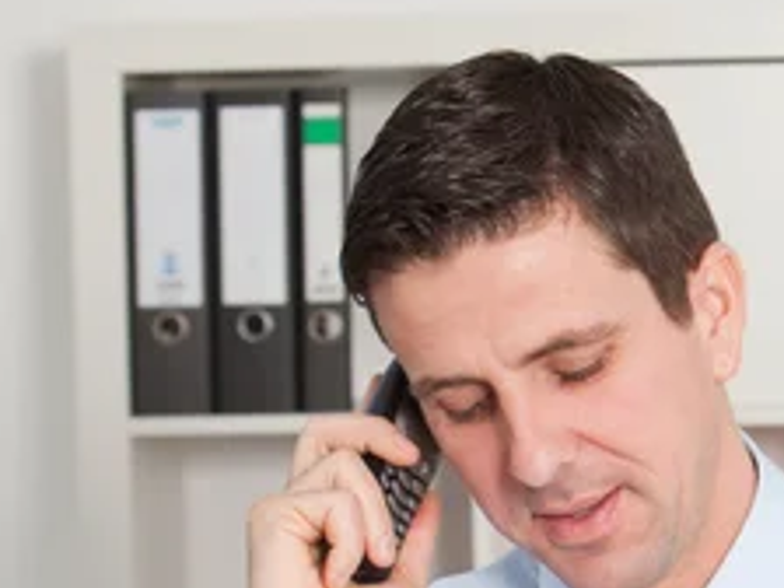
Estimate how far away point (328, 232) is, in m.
2.93
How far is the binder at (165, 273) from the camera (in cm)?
292.8
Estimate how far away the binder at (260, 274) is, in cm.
292.4
